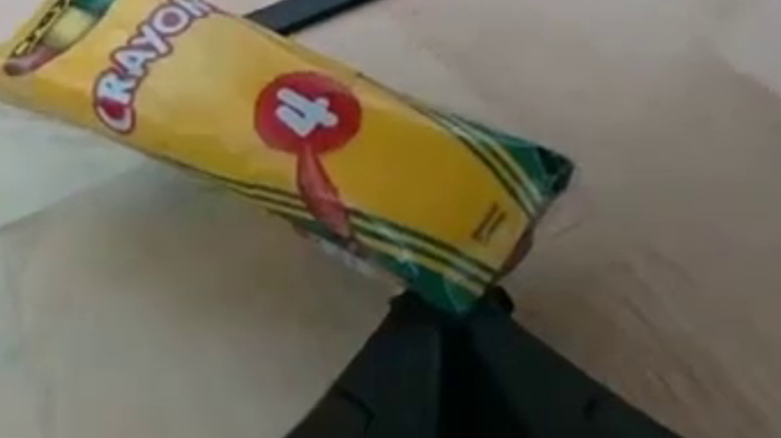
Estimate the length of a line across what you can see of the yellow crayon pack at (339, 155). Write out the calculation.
Real span ≈ 8.1 cm
Opposite edges: (37, 13), (527, 244)
Span in the image = √((527 − 37)² + (244 − 13)²) = 542 px
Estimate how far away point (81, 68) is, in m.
0.109
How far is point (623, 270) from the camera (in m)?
0.114
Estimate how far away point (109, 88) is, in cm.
10.7
